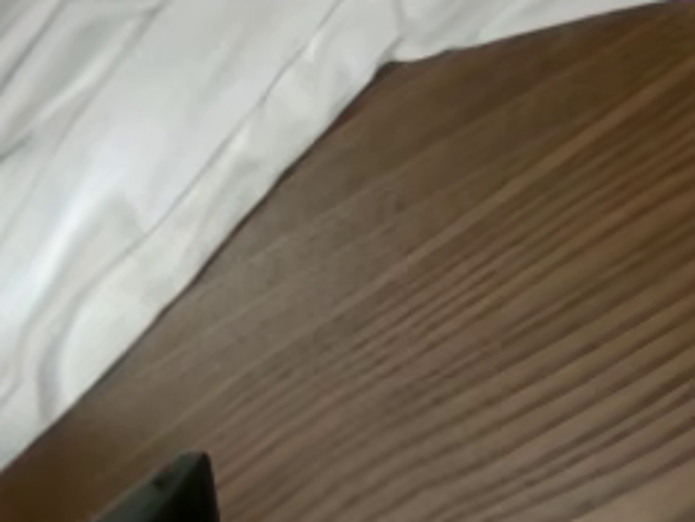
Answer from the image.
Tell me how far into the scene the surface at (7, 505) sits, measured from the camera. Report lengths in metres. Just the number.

0.419

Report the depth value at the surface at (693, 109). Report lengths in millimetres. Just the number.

263

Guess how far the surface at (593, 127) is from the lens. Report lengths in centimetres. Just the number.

27.6

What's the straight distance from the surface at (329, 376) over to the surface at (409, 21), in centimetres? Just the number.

12.8

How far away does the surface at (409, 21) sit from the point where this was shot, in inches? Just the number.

11.2

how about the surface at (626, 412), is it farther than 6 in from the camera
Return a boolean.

True

